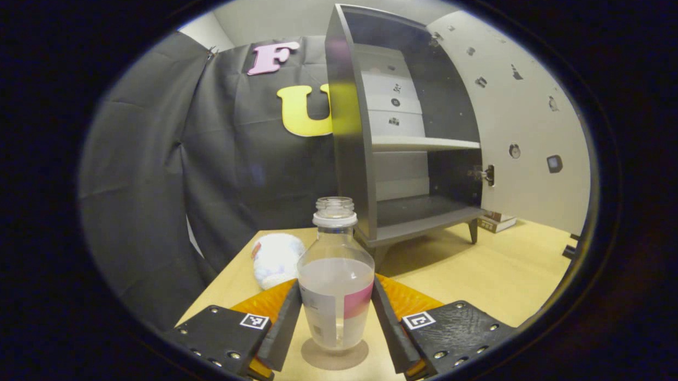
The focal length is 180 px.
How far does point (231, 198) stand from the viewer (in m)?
0.689

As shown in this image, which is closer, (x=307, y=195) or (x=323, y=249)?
(x=323, y=249)

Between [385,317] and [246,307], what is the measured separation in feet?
0.288

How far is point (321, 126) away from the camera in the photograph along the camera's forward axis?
28.25 inches

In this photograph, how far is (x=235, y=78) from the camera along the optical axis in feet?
2.025

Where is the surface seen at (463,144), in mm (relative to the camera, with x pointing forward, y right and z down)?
(339, 309, -130)

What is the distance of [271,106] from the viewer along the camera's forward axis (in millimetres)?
681

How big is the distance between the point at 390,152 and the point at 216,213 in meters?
0.824

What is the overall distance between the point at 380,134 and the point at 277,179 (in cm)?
47.3

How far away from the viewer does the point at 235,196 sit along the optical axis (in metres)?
0.692

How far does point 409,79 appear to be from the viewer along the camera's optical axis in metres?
0.599

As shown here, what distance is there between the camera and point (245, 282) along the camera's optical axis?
353 millimetres

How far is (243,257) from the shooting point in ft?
1.596

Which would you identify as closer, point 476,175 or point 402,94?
point 476,175

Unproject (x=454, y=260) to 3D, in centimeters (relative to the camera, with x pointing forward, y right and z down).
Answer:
(36.3, 31.5, 21.6)

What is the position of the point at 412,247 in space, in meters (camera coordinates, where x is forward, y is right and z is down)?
(0.482, 0.228, 0.201)

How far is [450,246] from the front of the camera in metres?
0.441

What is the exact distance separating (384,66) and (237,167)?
2.774 ft

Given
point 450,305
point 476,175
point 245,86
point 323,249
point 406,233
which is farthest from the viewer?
point 245,86

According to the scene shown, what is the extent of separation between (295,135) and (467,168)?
0.684 meters

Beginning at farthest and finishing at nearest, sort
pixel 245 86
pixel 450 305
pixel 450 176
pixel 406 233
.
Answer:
pixel 245 86, pixel 450 176, pixel 406 233, pixel 450 305

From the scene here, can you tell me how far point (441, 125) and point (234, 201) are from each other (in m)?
0.941

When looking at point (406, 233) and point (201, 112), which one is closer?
point (406, 233)
